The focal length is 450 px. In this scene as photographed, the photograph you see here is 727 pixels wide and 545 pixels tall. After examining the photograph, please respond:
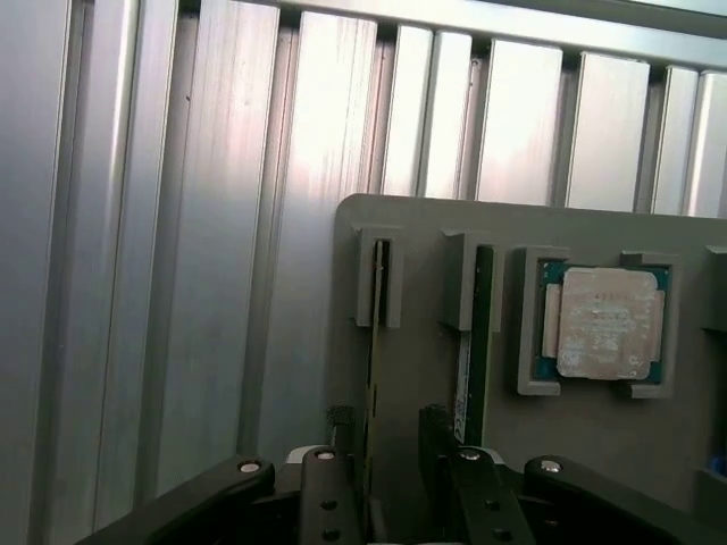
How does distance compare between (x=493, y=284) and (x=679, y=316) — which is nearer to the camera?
(x=493, y=284)

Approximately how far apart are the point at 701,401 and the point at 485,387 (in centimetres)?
10.8

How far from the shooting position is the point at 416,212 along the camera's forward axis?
0.181 metres

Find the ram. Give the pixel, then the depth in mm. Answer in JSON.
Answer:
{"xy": [372, 342], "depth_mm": 159}

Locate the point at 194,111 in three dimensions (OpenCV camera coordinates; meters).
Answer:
(-0.068, -0.068, 0.181)

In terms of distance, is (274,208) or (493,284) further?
(274,208)

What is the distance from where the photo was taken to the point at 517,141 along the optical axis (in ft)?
0.620

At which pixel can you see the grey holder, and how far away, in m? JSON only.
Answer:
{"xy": [420, 227], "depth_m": 0.181}

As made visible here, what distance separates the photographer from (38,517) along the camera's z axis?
0.179 meters

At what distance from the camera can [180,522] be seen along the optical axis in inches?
3.07

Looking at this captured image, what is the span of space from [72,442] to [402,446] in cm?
13.4

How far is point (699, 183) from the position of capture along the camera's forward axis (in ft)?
0.641

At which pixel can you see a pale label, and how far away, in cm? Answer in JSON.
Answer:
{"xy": [468, 363], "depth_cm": 16.9}

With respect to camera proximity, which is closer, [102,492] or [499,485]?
[499,485]

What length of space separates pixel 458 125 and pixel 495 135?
0.054 ft

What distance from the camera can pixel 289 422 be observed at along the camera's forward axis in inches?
7.27

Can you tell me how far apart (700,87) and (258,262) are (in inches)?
8.18

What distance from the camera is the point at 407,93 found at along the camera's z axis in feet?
0.611

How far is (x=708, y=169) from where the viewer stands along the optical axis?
19.6 cm

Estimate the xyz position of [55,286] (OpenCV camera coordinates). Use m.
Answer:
(-0.124, 0.003, 0.178)

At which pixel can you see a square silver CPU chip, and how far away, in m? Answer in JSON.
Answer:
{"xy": [608, 324], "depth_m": 0.172}
